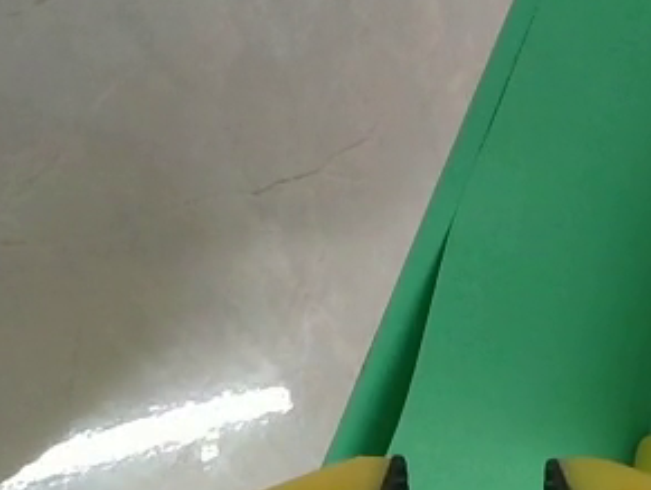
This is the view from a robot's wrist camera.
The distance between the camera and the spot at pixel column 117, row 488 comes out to 11.0 centimeters.
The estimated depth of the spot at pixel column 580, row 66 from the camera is 13.1 centimeters.
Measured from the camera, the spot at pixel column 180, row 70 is 9.8 centimeters away.
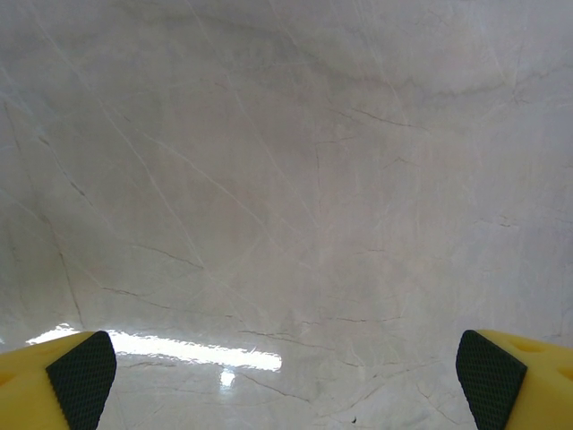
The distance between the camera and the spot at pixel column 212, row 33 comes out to 10.9 centimeters.
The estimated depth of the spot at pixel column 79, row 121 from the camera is 9.9 centimeters.
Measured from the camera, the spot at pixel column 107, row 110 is 10.2 centimeters away.
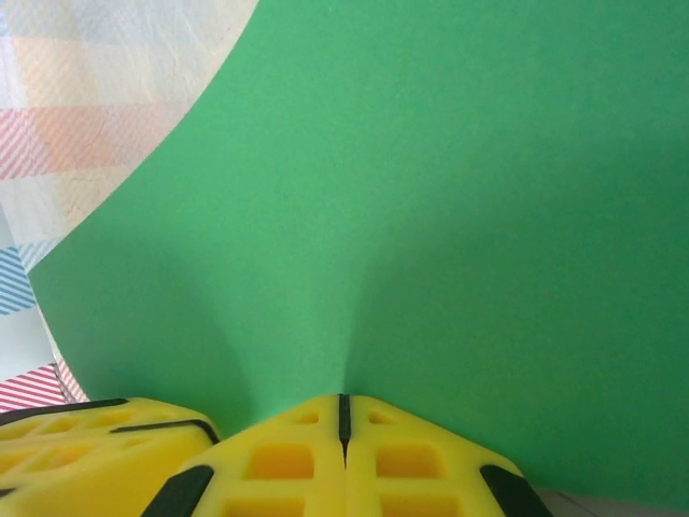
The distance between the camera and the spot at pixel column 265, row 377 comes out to 10.6 centimeters.
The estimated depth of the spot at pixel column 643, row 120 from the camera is 4.2 centimeters.
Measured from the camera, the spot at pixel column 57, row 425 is 10.9 centimeters away.
